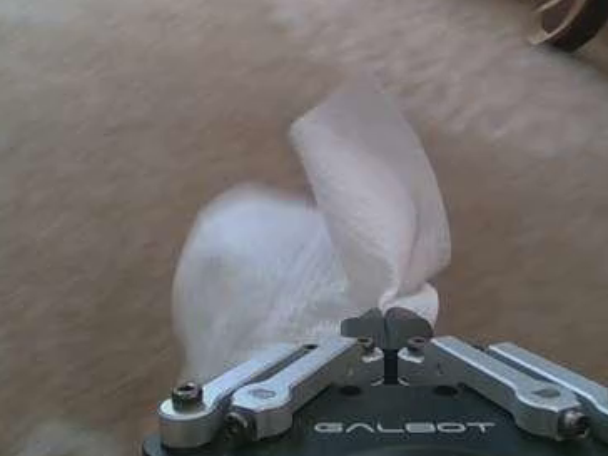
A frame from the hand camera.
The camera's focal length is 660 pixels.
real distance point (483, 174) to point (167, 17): 33cm
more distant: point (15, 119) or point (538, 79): Point (538, 79)
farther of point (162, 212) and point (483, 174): Point (483, 174)
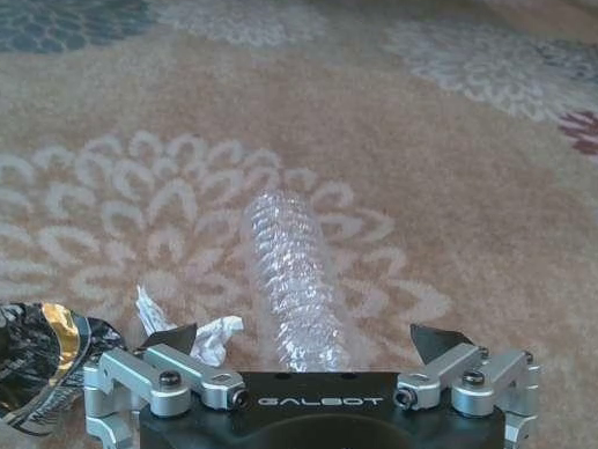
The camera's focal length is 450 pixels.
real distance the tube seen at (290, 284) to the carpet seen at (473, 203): 27cm
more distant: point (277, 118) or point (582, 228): Point (277, 118)
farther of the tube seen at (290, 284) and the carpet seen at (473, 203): The carpet
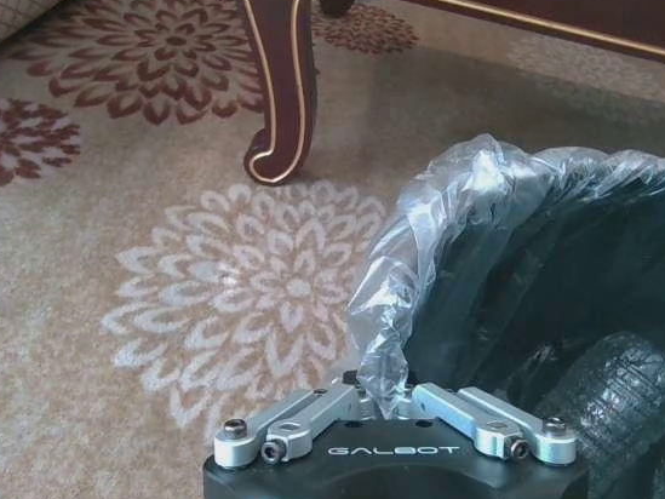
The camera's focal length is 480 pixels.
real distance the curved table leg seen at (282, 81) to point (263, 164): 14cm
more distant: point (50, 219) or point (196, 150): Point (196, 150)
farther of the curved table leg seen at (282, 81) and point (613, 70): Point (613, 70)
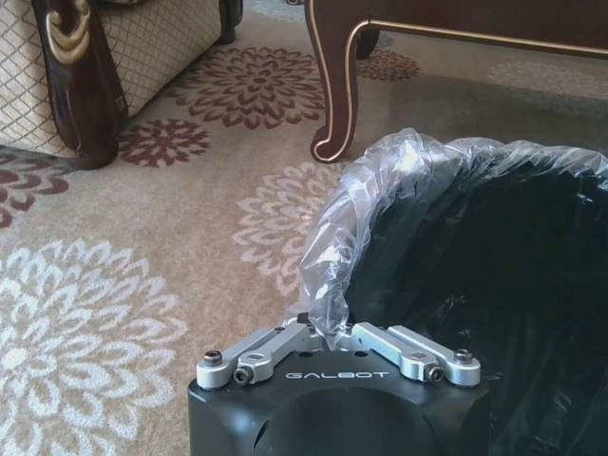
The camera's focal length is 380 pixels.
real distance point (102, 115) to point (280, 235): 45cm
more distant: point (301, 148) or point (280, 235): Point (301, 148)
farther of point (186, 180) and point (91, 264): Point (186, 180)
